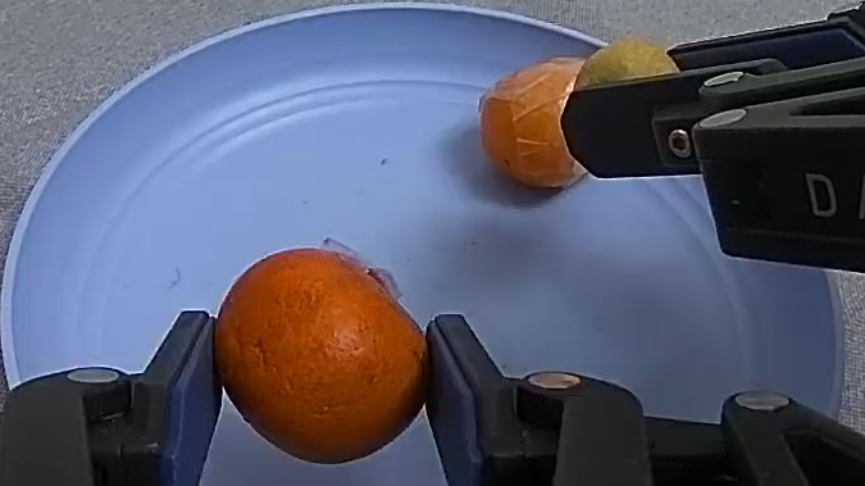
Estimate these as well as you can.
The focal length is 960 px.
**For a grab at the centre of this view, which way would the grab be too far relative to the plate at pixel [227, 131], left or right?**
Right.

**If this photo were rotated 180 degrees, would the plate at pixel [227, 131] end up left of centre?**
No.

